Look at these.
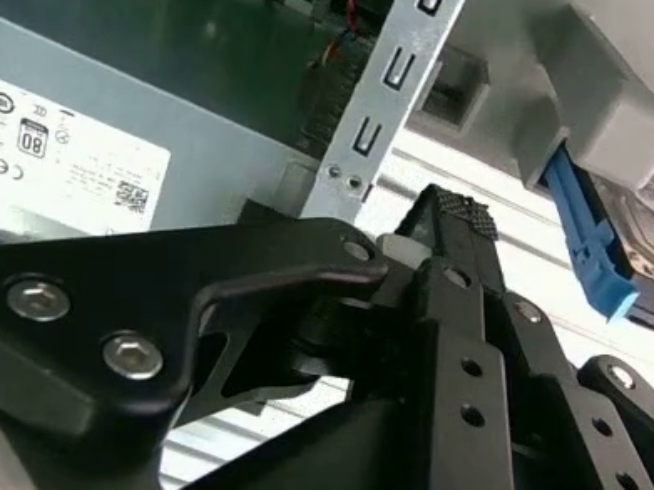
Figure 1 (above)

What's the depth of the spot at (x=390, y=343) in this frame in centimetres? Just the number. 11.0
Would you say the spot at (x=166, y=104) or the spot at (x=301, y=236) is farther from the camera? spot at (x=166, y=104)
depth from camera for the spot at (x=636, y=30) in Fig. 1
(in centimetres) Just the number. 31.7
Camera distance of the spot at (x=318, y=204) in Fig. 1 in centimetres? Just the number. 20.7
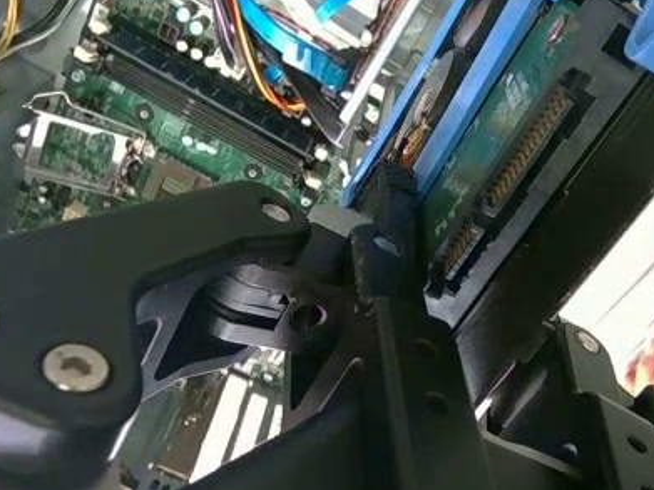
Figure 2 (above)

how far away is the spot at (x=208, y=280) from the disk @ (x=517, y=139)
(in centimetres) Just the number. 5.7
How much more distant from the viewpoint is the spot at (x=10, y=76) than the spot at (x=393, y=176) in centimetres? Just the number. 26.3
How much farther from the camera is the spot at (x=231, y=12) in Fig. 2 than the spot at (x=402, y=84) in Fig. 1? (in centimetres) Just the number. 15.4
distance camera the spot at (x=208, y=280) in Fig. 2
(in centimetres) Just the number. 9.7
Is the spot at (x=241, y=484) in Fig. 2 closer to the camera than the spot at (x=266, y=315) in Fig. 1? Yes.
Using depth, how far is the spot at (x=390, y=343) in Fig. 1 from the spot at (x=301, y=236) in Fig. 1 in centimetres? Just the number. 2.3
